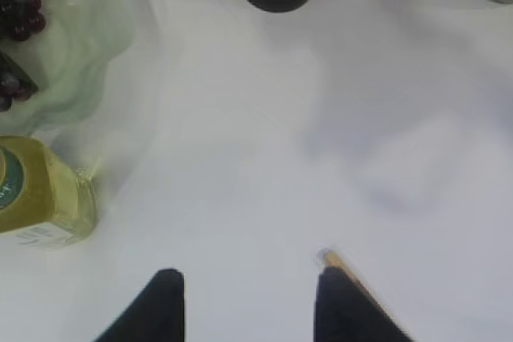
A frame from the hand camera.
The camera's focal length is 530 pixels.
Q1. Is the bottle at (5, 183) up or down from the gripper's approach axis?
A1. down

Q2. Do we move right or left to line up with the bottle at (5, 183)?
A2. left

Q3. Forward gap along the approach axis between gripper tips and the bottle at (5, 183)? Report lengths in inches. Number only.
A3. 6.7

